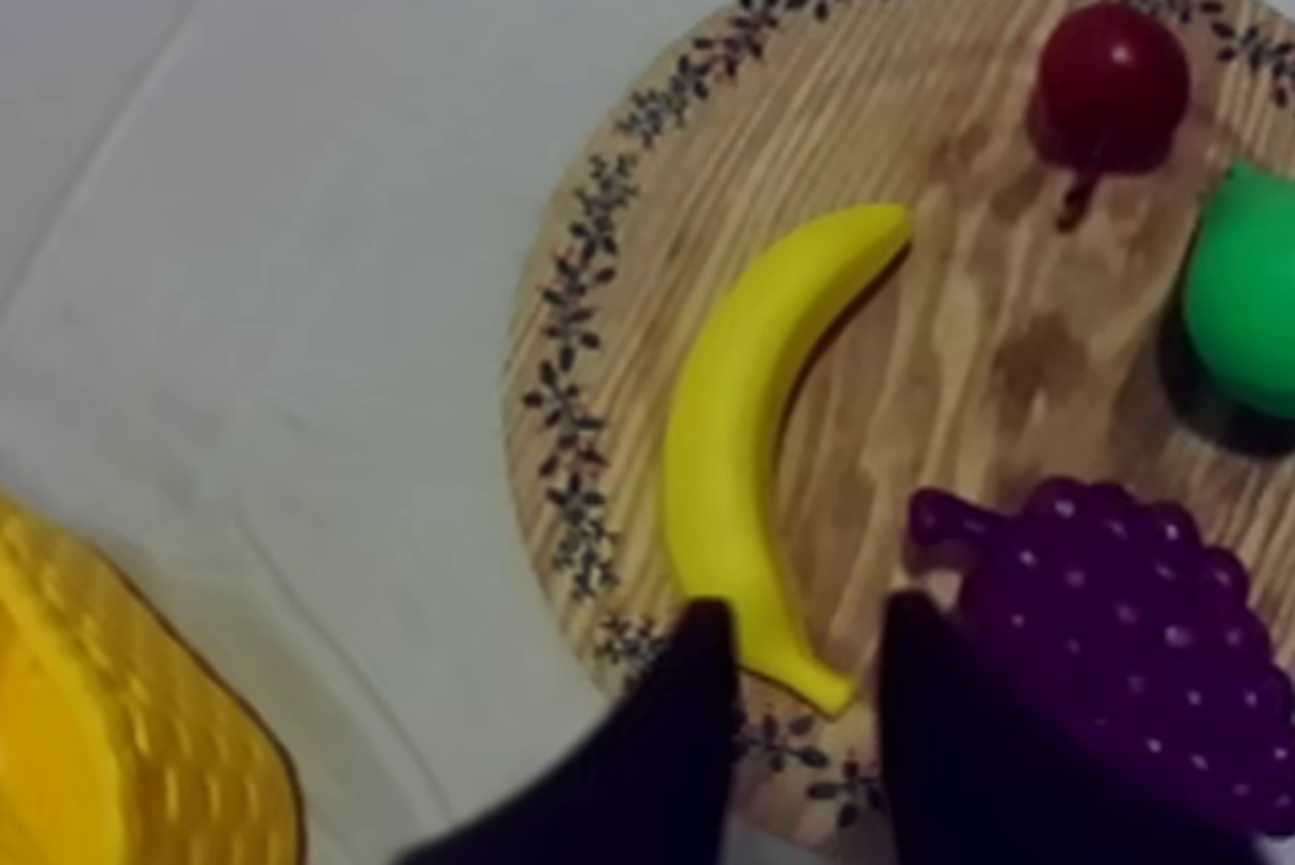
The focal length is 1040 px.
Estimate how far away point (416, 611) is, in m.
0.349
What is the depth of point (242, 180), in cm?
41.8
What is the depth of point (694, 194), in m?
0.359
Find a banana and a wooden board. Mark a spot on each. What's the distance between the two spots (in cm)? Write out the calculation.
Banana: pixel (801, 282), depth ~ 31.4 cm
Wooden board: pixel (1002, 376), depth ~ 32.7 cm
Gap across the image ~ 7.0 cm
Depth gap = 32.7 - 31.4 = 1.3 cm
Straight-line distance = sqrt(gap across the image**2 + depth gap**2) = sqrt(7.0**2 + 1.3**2) = 7.1 cm
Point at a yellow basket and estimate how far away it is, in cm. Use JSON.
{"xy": [28, 708], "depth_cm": 35.5}
